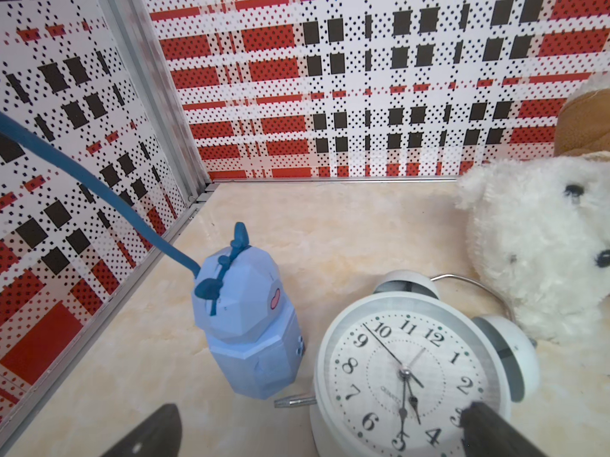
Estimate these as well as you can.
Relative to where the hand is now, is the plush bear left or right?
Answer:
Right.
How far off is the plush bear from whoever took this picture, in millimeters?
Answer:
179 mm.
Am I supposed to move up or down in my camera frame to point at the plush bear?
Answer:
Up.
